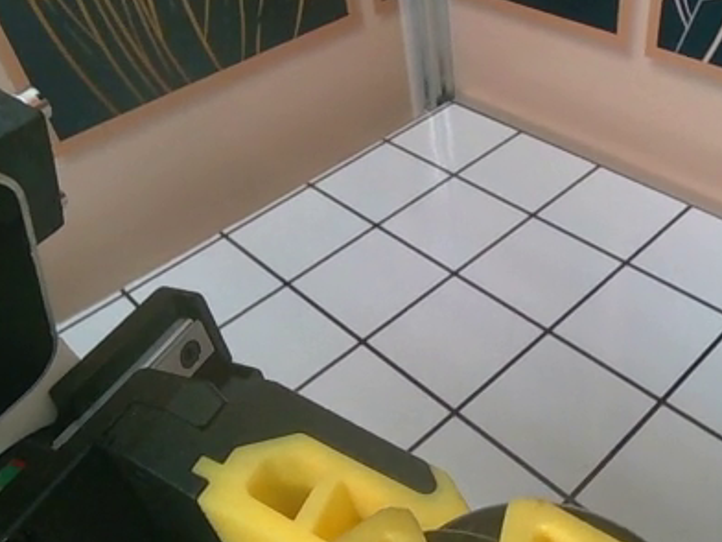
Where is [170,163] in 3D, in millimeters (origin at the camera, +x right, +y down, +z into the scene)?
(-176, -100, 707)

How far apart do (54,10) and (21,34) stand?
0.031 m

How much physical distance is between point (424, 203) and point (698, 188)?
254mm

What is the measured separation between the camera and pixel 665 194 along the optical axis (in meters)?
0.636

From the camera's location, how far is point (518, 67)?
2.488ft

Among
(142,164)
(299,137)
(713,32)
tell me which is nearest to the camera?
(713,32)

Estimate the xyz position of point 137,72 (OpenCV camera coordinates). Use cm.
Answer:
(-19.0, -16.9, 65.3)

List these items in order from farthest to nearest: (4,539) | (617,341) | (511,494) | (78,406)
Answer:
(617,341), (511,494), (78,406), (4,539)

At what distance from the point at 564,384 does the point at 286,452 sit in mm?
405

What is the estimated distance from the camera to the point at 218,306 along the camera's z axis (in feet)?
2.030

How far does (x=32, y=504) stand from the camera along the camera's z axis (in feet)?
0.394

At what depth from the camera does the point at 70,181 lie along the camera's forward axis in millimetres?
657

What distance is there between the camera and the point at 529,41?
724 millimetres

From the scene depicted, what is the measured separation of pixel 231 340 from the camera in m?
0.587

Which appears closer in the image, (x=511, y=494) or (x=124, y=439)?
(x=124, y=439)

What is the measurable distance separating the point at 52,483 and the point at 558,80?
2.254 feet

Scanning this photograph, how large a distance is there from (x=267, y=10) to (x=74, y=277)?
30.2 cm

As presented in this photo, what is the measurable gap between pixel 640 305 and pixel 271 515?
0.480 metres

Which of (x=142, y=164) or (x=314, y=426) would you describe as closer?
(x=314, y=426)

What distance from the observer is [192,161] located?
0.721m

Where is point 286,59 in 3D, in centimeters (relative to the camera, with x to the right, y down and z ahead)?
(-7.2, -20.8, 73.7)

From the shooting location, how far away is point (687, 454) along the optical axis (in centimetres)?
43.8
